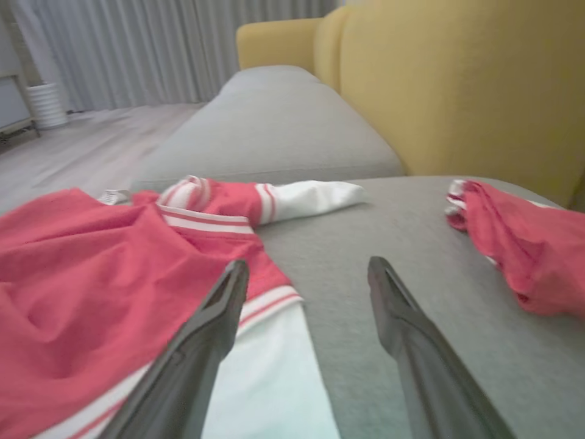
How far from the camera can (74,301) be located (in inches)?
7.63

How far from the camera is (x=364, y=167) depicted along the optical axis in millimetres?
572

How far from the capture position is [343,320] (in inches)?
7.51

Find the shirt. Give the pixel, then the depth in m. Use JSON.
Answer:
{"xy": [66, 274], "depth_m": 0.235}

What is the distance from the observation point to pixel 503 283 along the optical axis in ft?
0.70

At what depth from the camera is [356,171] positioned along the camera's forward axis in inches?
22.40

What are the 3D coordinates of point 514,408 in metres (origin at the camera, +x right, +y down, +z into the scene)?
(0.114, 0.097, 0.139)

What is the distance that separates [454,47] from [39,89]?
3.32 metres

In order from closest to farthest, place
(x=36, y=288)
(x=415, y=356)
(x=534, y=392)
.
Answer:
(x=415, y=356) → (x=534, y=392) → (x=36, y=288)

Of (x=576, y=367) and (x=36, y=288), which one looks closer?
(x=576, y=367)

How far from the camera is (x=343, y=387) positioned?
154mm

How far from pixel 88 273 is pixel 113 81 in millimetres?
3862

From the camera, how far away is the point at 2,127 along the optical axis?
218.9 centimetres

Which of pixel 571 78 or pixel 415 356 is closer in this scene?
pixel 415 356

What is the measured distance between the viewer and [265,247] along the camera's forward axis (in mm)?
264

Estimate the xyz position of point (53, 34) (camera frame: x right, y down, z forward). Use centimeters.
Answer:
(-236.6, -183.2, 309.1)

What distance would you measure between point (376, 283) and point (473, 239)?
0.497 ft

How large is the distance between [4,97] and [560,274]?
3180 millimetres
